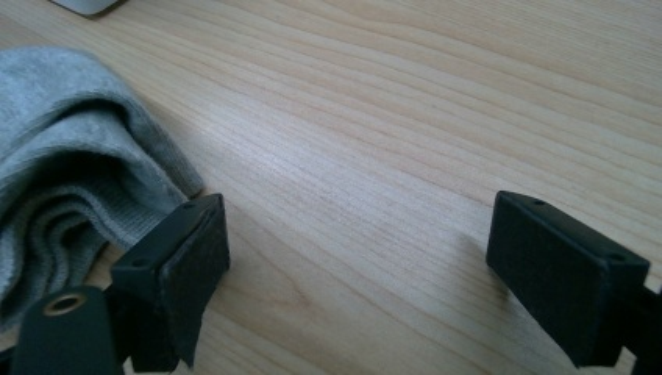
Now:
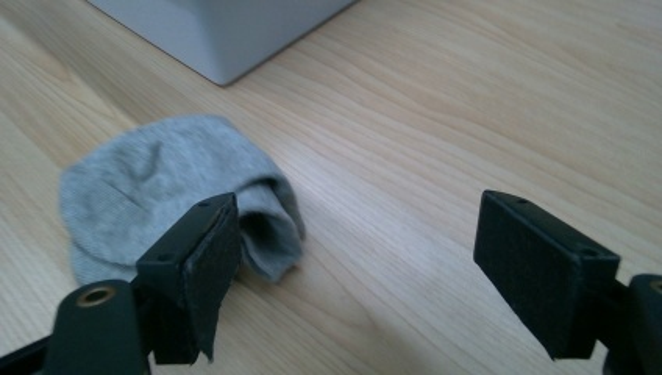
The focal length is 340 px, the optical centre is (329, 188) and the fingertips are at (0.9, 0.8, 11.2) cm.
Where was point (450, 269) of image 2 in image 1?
[403, 209]
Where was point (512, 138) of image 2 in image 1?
[470, 41]
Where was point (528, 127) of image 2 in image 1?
[488, 27]
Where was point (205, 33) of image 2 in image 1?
out of view
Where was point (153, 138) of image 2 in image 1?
out of view
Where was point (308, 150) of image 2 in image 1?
[210, 84]
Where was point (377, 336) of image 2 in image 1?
[308, 313]
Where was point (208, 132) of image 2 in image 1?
[43, 62]
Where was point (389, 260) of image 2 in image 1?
[321, 208]
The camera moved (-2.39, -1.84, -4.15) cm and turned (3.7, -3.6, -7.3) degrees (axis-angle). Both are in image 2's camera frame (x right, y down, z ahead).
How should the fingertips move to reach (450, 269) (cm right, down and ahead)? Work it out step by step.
Match in image 1: (403, 209)
Lens distortion: small
Without the rotation = (403, 209) rotated by (-3.7, 3.6, 7.3) degrees = (421, 242)
Disparity in x = 421 - 450 = -29 px
Pixels from centre = 421 - 329 = 92 px
Depth = (focal length * move right - pixels from centre * move ahead) / disparity = (340 * (-2.39) - 92 * (-4.15)) / (-29) = (-812.6 - (-381.8)) / (-29) = -430.8 / (-29) = 14.9 cm
Right of the camera = (x - centre x) * depth / focal length = (450 - 329) * 14.9 / 340 = 5.3 cm
Down from the camera = (y - centre y) * depth / focal length = (269 - 188) * 14.9 / 340 = 3.5 cm
Offset = (right, down, depth) - fingertips = (5.3, 3.5, 14.9) - (0.9, 0.8, 11.2) = (4.4, 2.7, 3.7) cm
Between the fingers? no
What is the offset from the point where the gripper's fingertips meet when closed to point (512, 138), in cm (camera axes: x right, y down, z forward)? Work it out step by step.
Match in image 1: (470, 41)
Lens distortion: small
Without the rotation = (470, 41) rotated by (-3.7, 3.6, 7.3) degrees = (508, 83)
Disparity in y = 83 - 138 = -55 px
Pixels from centre = 83 - 188 = -105 px
Depth = (focal length * move down - pixels from centre * move ahead) / disparity = (340 * (-1.84) - (-105) * (-4.15)) / (-55) = (-625.6 - 435.75) / (-55) = -1061.35 / (-55) = 19.3 cm
Right of the camera = (x - centre x) * depth / focal length = (512 - 329) * 19.3 / 340 = 10.4 cm
Down from the camera = (y - centre y) * depth / focal length = (138 - 188) * 19.3 / 340 = -2.8 cm
Offset = (right, down, depth) - fingertips = (10.4, -2.8, 19.3) - (0.9, 0.8, 11.2) = (9.5, -3.6, 8.1) cm
Between the fingers? no
